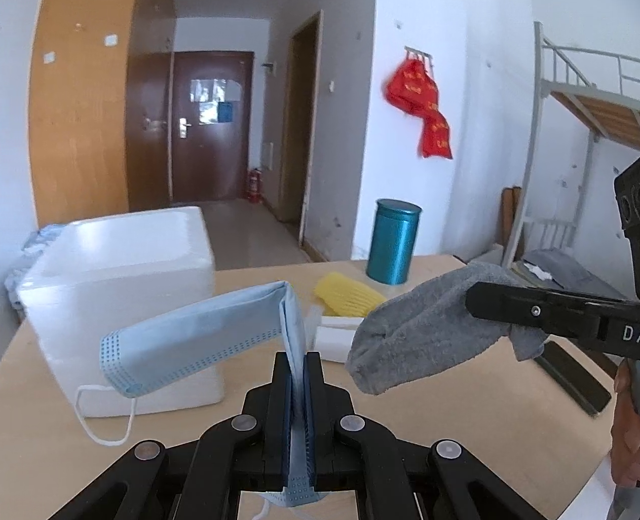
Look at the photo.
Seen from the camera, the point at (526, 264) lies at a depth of 1.472 meters.
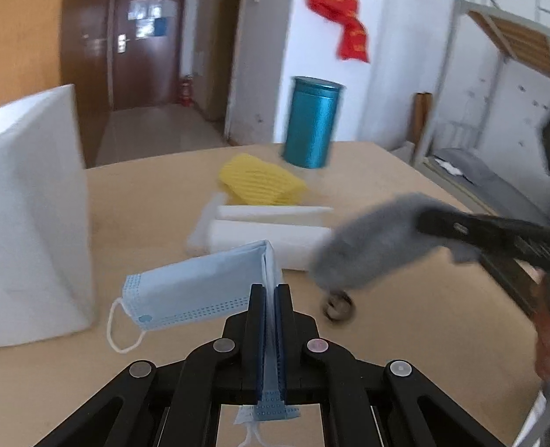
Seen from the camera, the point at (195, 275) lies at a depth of 0.121 meters.
